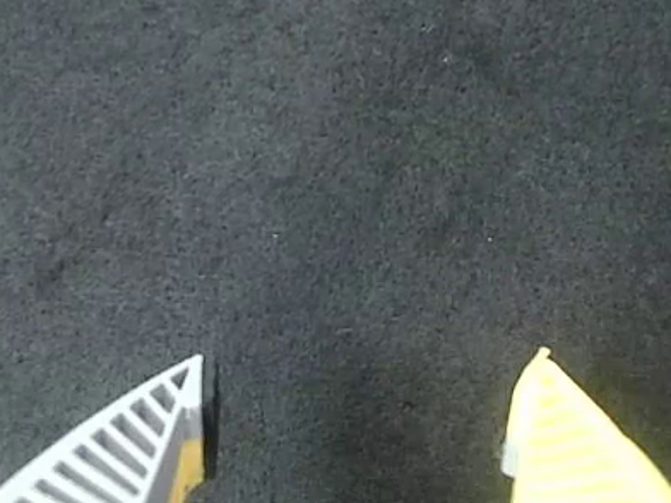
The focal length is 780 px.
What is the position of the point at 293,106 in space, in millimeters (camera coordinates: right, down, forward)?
(-9, -32, 172)

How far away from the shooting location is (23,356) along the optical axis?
0.160 meters

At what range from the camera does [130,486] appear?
95 mm

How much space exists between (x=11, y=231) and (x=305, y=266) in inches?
2.55

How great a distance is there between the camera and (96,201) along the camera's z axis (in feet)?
0.545

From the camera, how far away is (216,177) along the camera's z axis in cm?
16.8

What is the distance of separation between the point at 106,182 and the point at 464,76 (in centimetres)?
8.2

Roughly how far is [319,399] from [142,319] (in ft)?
0.134

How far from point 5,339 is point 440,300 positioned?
3.64 inches

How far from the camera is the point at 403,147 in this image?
0.171 metres

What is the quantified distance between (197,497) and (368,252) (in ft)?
0.203

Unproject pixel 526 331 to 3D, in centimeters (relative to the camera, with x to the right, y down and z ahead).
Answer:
(3.9, 1.6, 16.5)

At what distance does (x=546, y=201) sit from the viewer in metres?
0.170

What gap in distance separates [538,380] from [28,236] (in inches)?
4.24

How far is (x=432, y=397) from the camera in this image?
162 mm

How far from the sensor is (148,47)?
0.173 metres

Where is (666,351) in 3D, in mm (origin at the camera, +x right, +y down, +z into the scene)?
(66, 20, 166)

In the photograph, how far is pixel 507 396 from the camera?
0.533 feet
